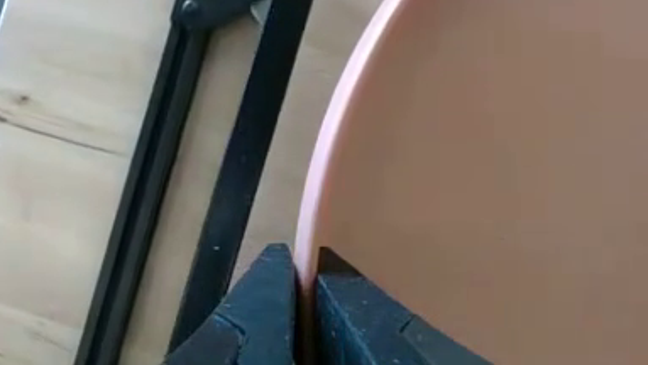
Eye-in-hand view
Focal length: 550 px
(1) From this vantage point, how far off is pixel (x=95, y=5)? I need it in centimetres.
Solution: Approximately 32.1 cm.
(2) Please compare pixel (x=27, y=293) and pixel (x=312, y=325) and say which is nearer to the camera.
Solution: Pixel (x=312, y=325).
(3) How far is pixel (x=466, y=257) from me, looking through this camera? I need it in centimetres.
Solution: Approximately 13.6 cm.
